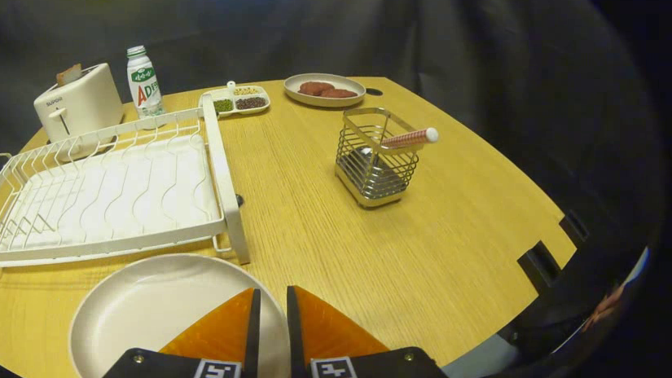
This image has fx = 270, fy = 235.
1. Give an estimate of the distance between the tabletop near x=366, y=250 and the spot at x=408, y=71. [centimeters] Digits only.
107.2
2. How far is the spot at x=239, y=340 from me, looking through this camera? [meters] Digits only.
0.083
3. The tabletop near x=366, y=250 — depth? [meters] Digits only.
0.267
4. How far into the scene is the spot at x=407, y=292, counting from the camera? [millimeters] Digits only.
230
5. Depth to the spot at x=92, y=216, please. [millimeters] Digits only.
228
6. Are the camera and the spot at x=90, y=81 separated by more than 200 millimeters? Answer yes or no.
yes
